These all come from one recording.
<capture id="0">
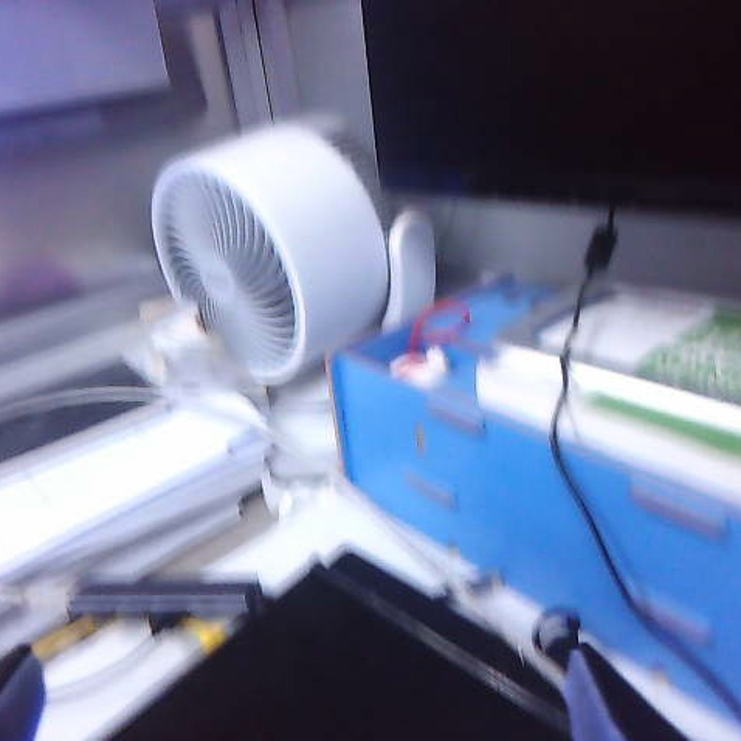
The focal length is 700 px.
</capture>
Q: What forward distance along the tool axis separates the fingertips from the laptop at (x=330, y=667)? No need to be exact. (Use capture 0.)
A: 16 centimetres
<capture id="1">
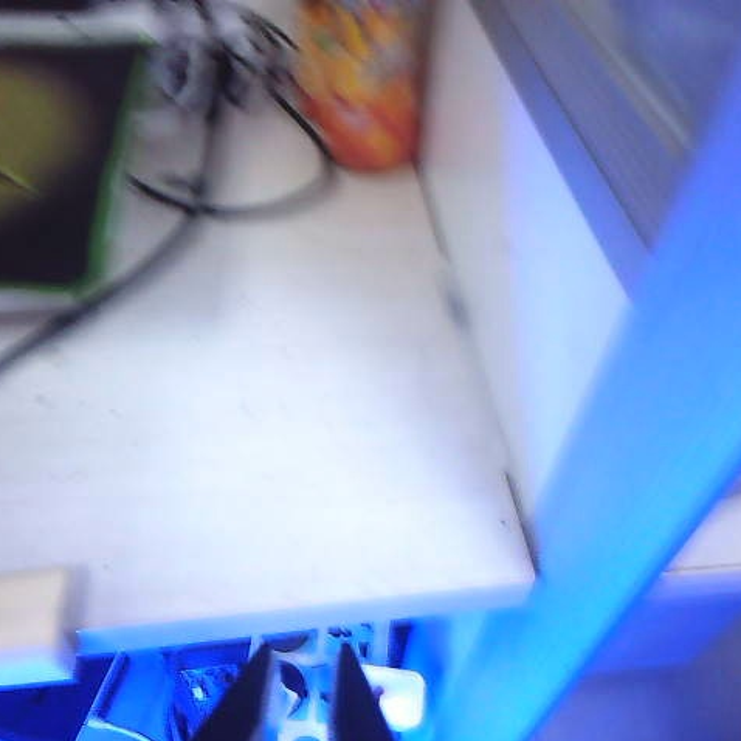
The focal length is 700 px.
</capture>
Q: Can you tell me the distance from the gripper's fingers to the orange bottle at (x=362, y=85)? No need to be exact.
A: 41 centimetres
